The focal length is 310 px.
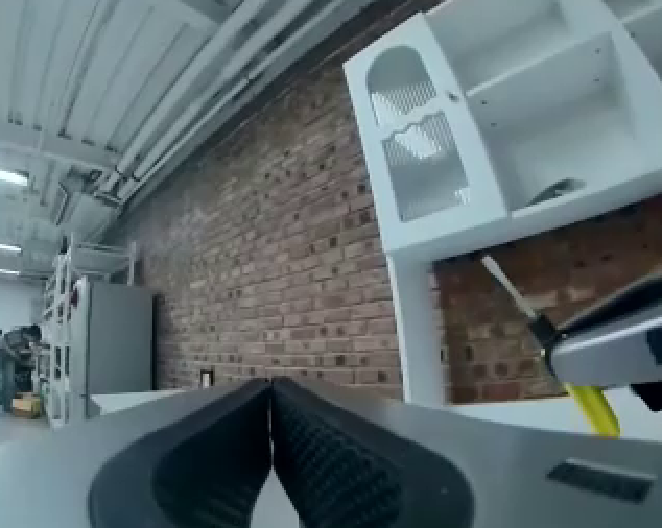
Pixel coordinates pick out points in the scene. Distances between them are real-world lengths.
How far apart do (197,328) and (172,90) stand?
5.113ft

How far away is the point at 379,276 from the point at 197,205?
157.1 centimetres

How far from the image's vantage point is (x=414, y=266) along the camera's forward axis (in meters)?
0.93

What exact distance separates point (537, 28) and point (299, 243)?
4.111 ft

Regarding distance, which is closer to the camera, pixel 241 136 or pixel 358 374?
pixel 358 374

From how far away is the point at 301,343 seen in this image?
1.38 metres

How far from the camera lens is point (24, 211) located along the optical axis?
2.92 metres

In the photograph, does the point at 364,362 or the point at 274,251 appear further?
the point at 274,251

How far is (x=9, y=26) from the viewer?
3.308 feet

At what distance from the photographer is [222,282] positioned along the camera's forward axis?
5.913 feet

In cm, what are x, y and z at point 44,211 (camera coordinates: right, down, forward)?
(-379.0, -63.5, 312.3)

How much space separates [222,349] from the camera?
1723mm

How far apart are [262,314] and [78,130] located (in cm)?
254.5

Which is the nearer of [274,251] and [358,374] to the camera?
[358,374]

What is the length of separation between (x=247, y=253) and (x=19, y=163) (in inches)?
118.85

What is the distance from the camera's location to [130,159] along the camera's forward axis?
7.147 feet

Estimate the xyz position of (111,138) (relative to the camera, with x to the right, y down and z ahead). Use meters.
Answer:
(-2.075, -1.192, 2.408)

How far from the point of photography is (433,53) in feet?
2.46

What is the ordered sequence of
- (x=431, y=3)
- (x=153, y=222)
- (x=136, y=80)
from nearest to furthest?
(x=431, y=3)
(x=136, y=80)
(x=153, y=222)

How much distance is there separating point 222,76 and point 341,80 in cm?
74.9

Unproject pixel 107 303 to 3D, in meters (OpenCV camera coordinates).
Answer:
(-1.621, 0.328, 1.958)

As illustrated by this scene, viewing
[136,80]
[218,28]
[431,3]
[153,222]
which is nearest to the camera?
[431,3]

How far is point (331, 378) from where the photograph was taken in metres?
1.26
